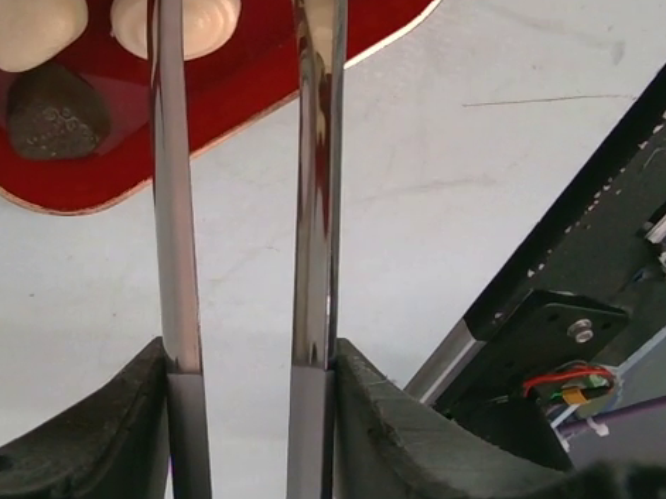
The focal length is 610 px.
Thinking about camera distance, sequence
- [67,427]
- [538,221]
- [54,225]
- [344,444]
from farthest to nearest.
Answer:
1. [538,221]
2. [54,225]
3. [344,444]
4. [67,427]

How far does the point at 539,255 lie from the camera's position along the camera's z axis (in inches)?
12.59

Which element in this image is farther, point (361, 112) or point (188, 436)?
point (361, 112)

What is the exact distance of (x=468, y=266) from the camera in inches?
12.26

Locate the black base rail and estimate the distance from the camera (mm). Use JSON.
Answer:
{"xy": [634, 231], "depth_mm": 321}

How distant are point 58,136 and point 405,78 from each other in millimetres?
124

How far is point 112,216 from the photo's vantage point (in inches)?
9.27

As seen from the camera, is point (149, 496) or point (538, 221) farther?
point (538, 221)

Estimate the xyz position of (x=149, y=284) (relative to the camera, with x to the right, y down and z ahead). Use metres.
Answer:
(-0.083, 0.016, 0.264)

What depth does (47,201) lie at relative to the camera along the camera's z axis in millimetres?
198

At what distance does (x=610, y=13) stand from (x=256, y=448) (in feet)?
0.975

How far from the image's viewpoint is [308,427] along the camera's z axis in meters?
0.118

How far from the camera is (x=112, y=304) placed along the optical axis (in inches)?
10.48

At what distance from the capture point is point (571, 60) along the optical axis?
24.5cm

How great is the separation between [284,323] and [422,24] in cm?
15.4

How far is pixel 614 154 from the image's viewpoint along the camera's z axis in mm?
286

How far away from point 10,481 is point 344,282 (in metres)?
0.240

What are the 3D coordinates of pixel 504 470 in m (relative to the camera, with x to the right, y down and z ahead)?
(0.019, 0.025, 0.072)

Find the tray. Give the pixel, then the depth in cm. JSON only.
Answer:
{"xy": [252, 89], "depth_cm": 20.5}
